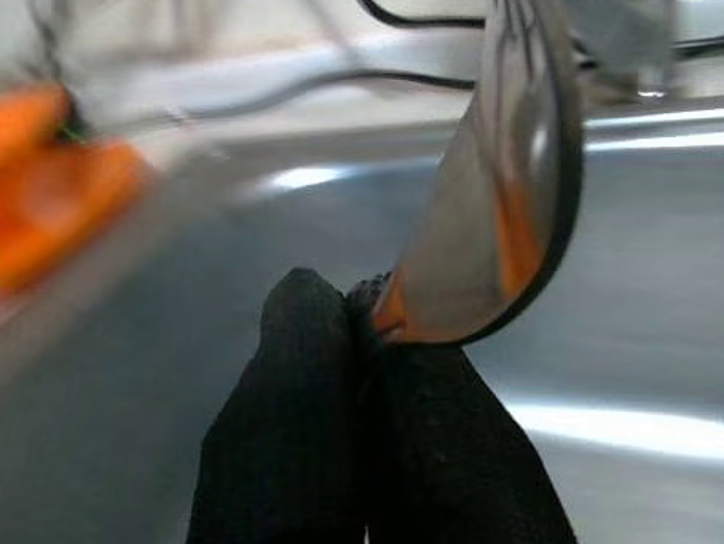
Q: Of the spot at pixel (51, 66) and the spot at pixel (651, 434), which lies nearer to the camera?
A: The spot at pixel (651, 434) is closest.
Q: What's the distance from my viewpoint to the spot at pixel (322, 197)?
A: Somewhere near 32.9 centimetres.
Q: Are the camera and the spot at pixel (15, 208) separated by more than 10 centimetres?
A: Yes
Q: Who's closer to the camera, the spot at pixel (468, 375) or the spot at pixel (121, 201)?
A: The spot at pixel (468, 375) is the nearer one.
Q: the depth at the spot at pixel (174, 212)?
A: About 32.7 centimetres from the camera.
Q: What is the Euclidean distance between the spot at pixel (15, 208) and the spot at pixel (322, 197)?
A: Roughly 15.9 centimetres.
Q: Taking depth into account, what's the distance between the spot at pixel (651, 434) and the spot at pixel (468, 375)?
A: Best guess: 31.2 centimetres.
